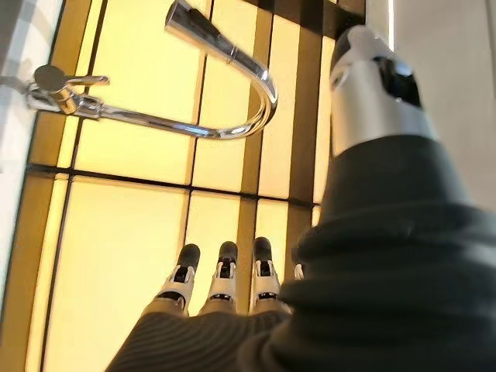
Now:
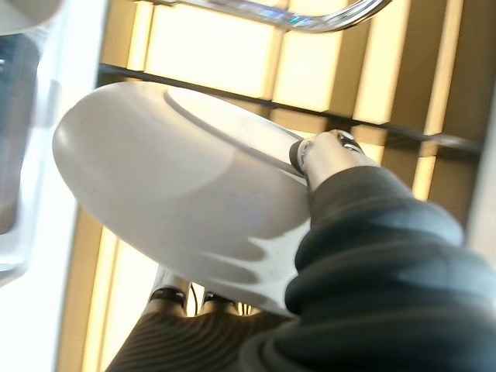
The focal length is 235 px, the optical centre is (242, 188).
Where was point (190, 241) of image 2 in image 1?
out of view
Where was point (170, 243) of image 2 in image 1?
out of view
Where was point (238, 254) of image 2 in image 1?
out of view
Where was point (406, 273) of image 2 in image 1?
on the gripper
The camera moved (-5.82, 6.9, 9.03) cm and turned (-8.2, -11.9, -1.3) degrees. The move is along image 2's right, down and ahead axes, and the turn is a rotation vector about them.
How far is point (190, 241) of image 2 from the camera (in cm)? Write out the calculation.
In image 1: out of view, so can't triangulate
Depth ~ 8.4 cm
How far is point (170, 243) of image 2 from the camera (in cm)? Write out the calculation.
In image 1: out of view, so can't triangulate
Depth ~ 8.5 cm
